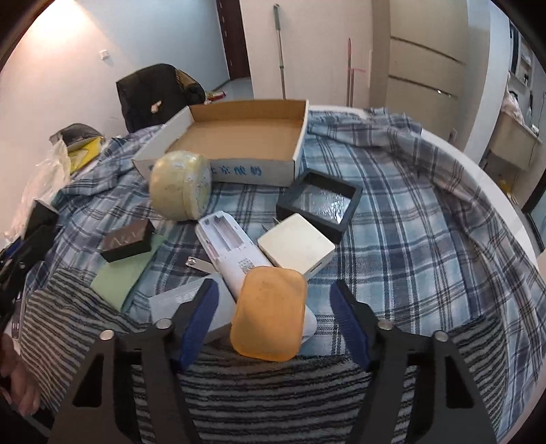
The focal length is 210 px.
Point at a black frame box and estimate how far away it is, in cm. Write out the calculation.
Position in the image: (321, 201)
Edges: (286, 190), (352, 217)
Size in the image = sqrt((352 - 286)**2 + (217 - 190)**2) = 71 px
Actual size ~ 7.0 cm
Distance from the camera = focal length * actual size / size in the image = 210 * 7.0 / 71 = 20.7 cm
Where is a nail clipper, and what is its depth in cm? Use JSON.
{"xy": [198, 263], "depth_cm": 17.9}
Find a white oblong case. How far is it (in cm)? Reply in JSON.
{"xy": [229, 246], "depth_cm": 18.0}
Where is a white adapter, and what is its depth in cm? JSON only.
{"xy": [295, 246], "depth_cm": 16.6}
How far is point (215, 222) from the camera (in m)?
0.198
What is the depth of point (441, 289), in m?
0.141
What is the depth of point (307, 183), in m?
0.229
